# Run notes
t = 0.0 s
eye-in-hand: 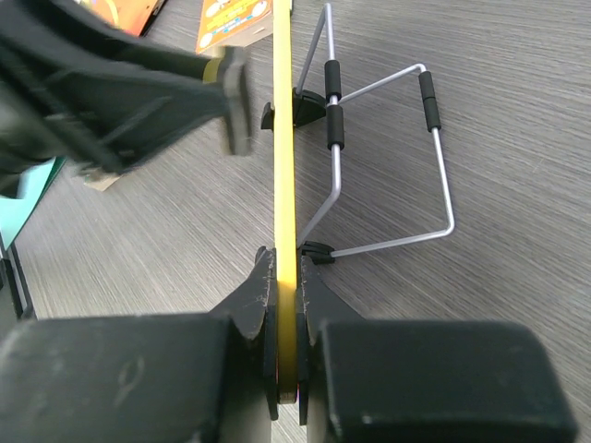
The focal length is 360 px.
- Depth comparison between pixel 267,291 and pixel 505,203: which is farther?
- Looks like pixel 505,203.
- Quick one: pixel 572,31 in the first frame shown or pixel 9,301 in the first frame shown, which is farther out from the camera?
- The more distant is pixel 9,301 in the first frame shown.
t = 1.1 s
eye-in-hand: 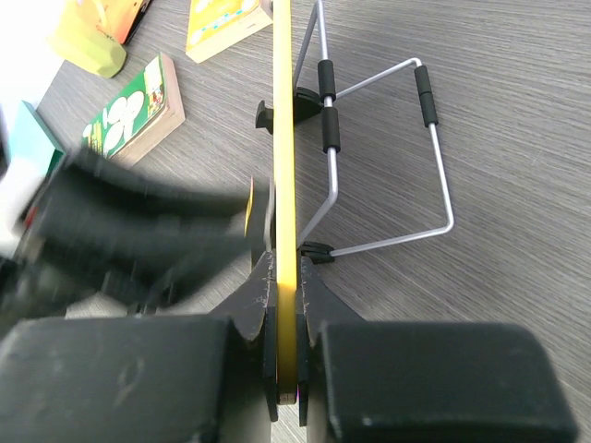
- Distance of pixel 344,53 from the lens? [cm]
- It's roughly 36.4 cm from the lens.
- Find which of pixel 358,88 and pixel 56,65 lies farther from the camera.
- Looks like pixel 56,65.
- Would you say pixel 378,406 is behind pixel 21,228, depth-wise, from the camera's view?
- No
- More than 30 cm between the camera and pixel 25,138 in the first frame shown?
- No
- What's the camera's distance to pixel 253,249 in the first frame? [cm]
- It's 36.3 cm away.
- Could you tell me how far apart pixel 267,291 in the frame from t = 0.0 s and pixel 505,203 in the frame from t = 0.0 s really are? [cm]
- ~22.1 cm
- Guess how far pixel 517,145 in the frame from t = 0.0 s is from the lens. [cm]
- I'd estimate 26.2 cm.
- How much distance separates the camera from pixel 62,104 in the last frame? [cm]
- Roughly 72.5 cm from the viewpoint.
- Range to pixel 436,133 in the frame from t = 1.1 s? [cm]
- Looks like 28.8 cm.
